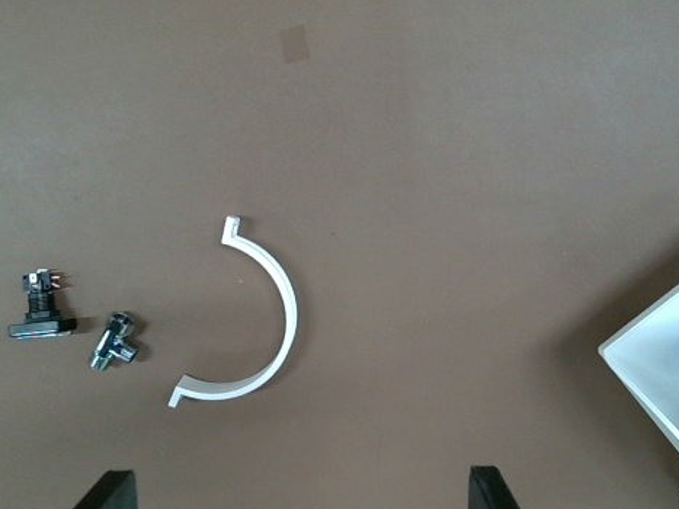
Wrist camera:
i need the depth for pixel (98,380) approx. 22.3 inches
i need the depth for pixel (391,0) approx. 20.0 inches
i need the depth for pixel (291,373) approx. 21.8 inches
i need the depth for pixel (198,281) approx. 21.6 inches
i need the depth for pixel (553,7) approx. 19.7 inches
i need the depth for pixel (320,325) approx. 21.6 inches
